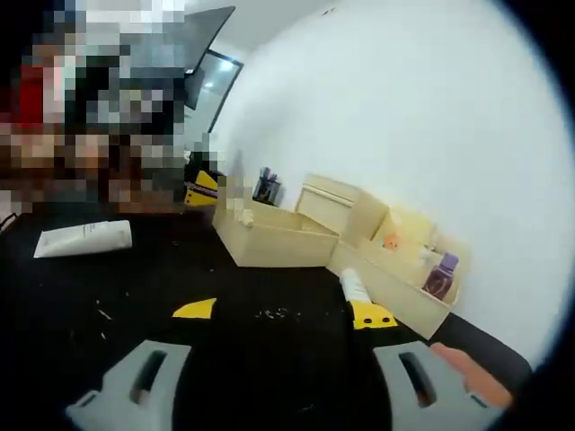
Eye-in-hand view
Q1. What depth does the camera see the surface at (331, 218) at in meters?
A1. 0.325 meters

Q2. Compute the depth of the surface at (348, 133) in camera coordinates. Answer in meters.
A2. 0.573 meters

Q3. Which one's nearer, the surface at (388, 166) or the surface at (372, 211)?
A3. The surface at (372, 211)

